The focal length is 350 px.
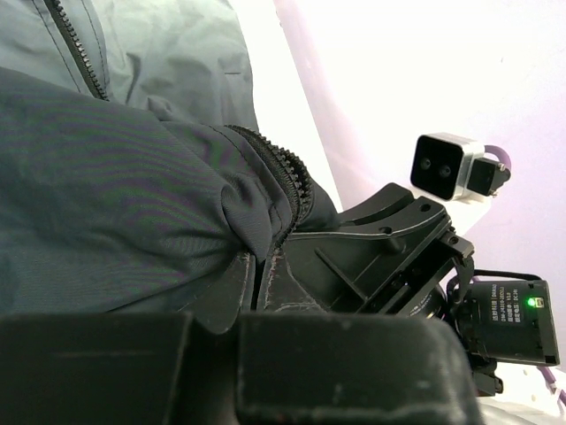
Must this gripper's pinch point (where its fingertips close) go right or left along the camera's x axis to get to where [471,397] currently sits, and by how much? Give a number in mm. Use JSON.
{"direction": "right", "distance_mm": 22}

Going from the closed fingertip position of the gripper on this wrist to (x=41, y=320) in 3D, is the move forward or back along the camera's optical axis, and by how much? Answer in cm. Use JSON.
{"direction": "back", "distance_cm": 11.5}

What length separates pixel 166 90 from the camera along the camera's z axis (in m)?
0.279

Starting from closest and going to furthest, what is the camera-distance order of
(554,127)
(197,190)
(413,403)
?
1. (413,403)
2. (197,190)
3. (554,127)

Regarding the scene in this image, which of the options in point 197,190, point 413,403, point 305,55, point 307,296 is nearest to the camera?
point 413,403

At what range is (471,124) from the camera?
1.737ft

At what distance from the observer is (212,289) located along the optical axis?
0.096 metres

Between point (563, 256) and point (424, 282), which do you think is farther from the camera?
point (563, 256)

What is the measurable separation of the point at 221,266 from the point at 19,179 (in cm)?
8.7

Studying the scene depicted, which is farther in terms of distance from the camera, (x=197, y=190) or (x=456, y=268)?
(x=456, y=268)

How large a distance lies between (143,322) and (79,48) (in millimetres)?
248

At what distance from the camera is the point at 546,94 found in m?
0.468

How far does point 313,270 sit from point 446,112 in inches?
18.24

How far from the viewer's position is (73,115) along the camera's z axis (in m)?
0.136

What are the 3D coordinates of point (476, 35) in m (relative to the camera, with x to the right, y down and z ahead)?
(0.285, -0.257, 0.490)

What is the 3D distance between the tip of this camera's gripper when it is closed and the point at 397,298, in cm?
11.4

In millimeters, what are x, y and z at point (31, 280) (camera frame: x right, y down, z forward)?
(-97, 25, 136)

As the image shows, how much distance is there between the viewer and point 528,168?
507mm

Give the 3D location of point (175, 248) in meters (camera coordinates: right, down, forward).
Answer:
(-0.038, 0.012, 0.133)

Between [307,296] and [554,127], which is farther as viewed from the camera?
[554,127]

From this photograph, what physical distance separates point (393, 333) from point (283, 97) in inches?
22.34

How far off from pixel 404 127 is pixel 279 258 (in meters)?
0.535

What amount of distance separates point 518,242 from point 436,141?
41.6 cm

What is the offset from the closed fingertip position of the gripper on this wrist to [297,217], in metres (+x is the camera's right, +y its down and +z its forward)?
(0.014, -0.016, 0.000)

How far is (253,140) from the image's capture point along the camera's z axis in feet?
0.495

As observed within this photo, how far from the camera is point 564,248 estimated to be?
515 millimetres

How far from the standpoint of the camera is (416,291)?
0.724ft
